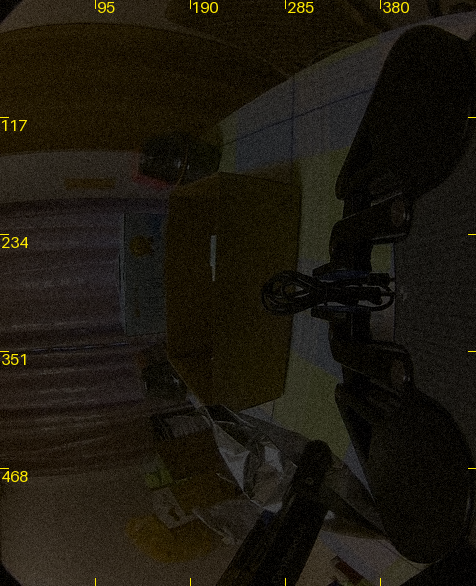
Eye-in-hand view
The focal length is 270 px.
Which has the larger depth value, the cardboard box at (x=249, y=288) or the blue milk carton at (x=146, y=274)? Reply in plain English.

Farther: the blue milk carton

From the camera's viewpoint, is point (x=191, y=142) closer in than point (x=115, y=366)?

Yes

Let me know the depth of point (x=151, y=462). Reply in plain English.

Around 126.0 cm.

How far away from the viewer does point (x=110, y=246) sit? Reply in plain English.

Point (x=110, y=246) sits about 132.0 cm away.

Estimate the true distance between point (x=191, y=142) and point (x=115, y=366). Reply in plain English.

Around 133.3 cm.

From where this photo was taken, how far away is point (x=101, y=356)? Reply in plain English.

Somewhere near 135.8 cm.

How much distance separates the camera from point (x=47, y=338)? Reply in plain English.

It's 118.4 cm away.

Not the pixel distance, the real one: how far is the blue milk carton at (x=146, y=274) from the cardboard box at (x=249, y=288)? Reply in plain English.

roughly 31.3 cm

